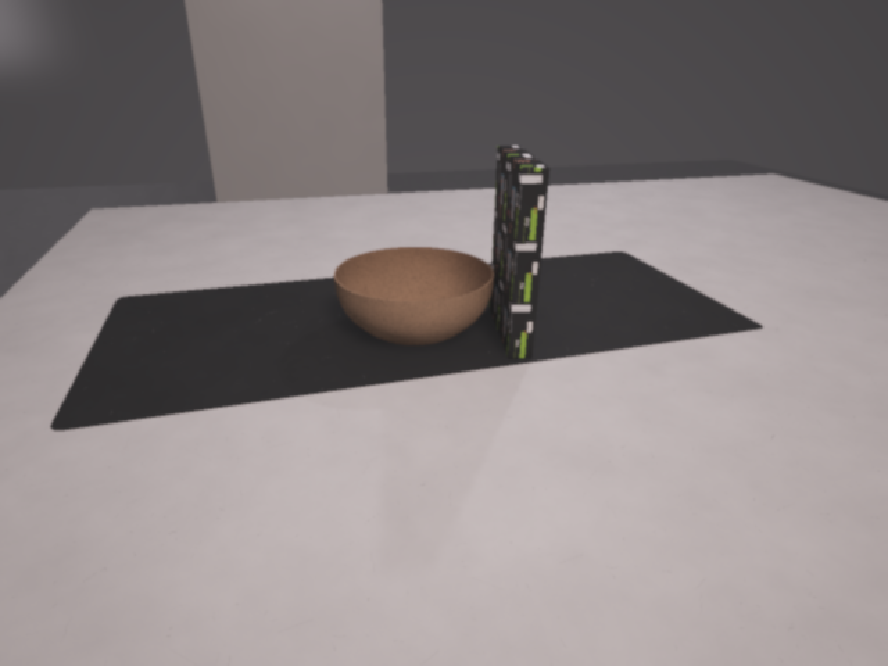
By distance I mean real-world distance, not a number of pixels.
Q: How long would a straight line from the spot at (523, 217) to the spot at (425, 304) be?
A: 11.3 centimeters
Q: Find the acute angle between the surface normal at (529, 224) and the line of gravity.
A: 90°
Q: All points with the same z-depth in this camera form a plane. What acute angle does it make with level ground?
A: 64°
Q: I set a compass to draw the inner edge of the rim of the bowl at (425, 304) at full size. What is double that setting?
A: 15.6 centimeters
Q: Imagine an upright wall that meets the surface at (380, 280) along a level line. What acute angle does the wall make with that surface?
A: 29°
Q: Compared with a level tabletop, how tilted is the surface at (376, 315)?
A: 79°
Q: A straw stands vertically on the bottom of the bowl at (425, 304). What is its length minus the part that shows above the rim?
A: 5.6 centimeters
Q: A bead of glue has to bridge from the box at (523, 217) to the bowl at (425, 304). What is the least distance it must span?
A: 0.6 centimeters
